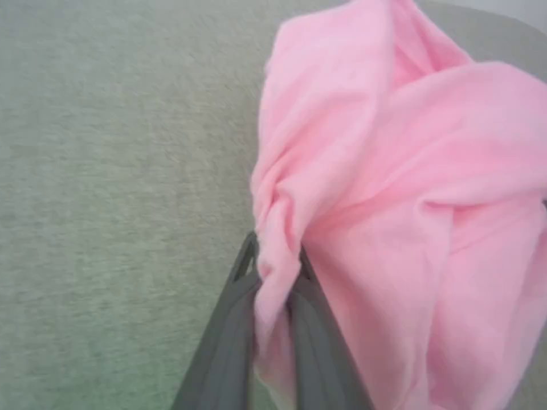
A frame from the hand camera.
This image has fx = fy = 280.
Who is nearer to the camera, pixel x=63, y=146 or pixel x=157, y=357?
Pixel x=157, y=357
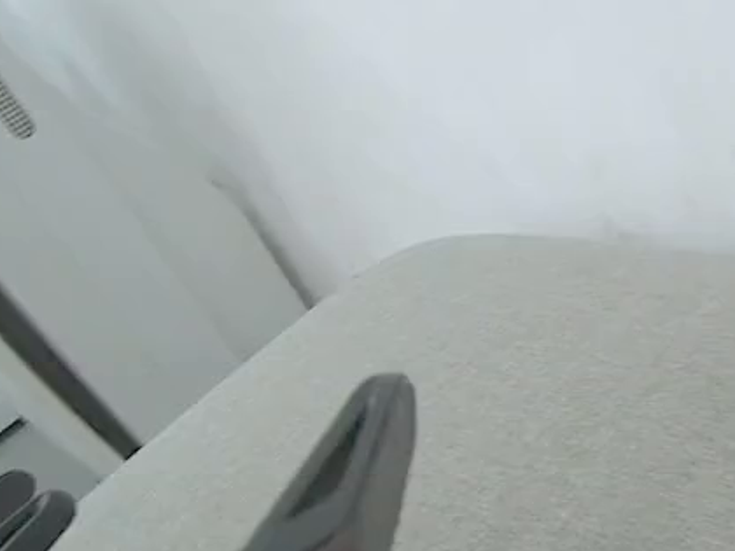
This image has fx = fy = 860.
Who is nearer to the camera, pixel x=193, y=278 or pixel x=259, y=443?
Pixel x=259, y=443
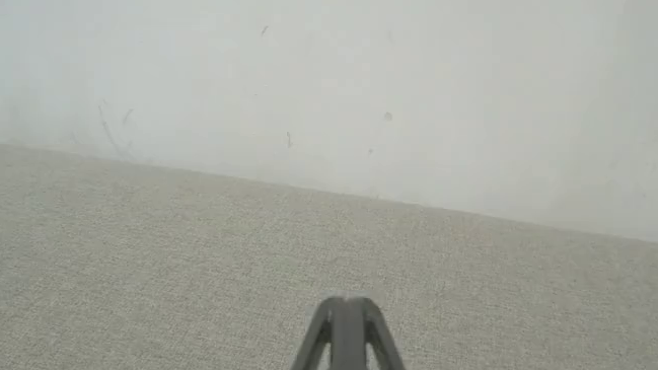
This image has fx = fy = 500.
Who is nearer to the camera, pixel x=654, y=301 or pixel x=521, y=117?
Pixel x=654, y=301
